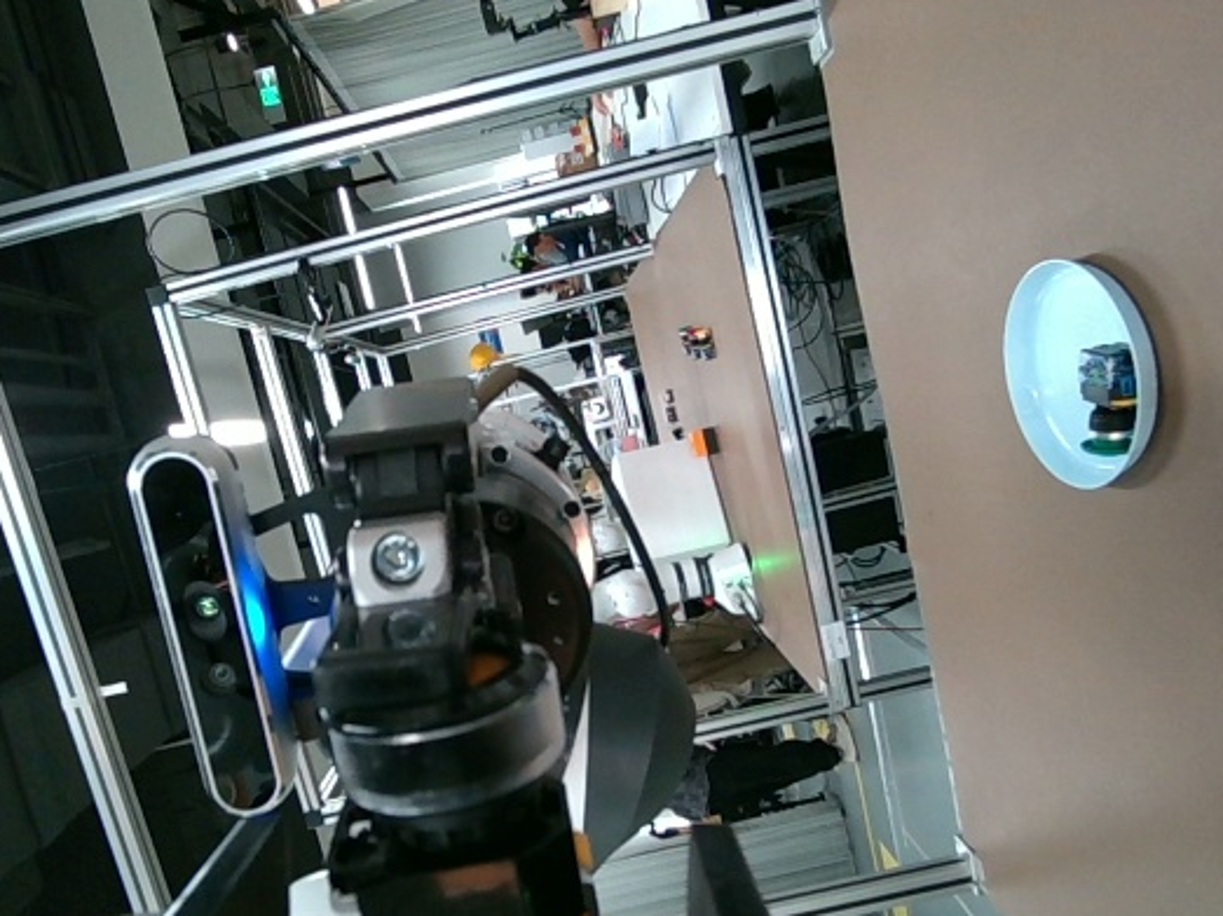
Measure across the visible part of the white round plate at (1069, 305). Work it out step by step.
Real span ~ 17.9 cm
Edges: (1080, 263), (1080, 488)
Span in pixels = 488 - 263 = 225 px
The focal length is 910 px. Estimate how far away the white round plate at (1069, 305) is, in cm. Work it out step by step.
Depth = focal length * real span / span in pixels = 910 * 17.9 / 225 = 72.4 cm
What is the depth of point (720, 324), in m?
2.18
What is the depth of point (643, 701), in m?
0.42
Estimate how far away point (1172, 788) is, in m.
0.73
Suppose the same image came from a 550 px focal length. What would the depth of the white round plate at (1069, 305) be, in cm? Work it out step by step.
Depth = focal length * real span / span in pixels = 550 * 17.9 / 225 = 43.8 cm
